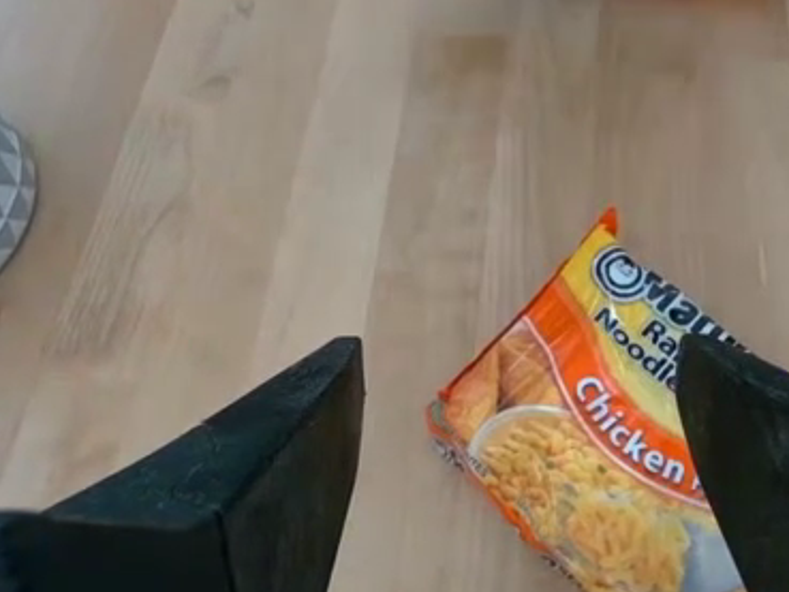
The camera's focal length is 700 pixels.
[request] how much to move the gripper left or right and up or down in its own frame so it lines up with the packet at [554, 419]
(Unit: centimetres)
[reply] right: 1.9, then down: 8.0
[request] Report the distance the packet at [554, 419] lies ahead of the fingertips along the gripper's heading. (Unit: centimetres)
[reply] 10.5
